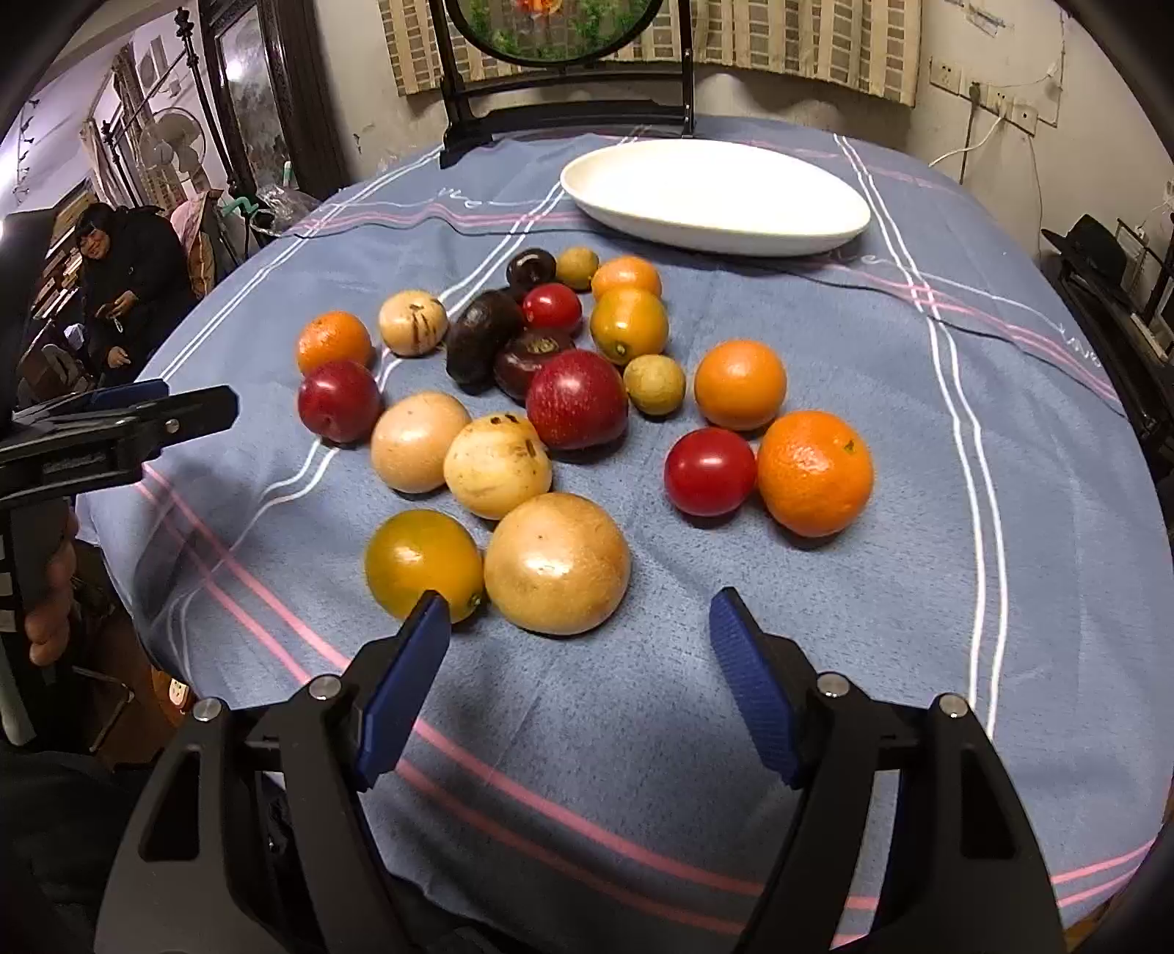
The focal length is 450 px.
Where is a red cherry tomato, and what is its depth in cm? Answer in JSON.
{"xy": [711, 468], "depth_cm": 14.5}
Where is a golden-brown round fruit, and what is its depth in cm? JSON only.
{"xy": [556, 558], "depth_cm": 12.5}
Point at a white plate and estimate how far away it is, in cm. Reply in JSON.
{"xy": [690, 194], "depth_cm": 33.1}
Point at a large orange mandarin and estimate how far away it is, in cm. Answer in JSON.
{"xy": [813, 461], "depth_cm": 13.1}
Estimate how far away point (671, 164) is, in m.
0.36
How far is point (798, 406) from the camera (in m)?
0.18
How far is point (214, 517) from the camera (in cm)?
17.6
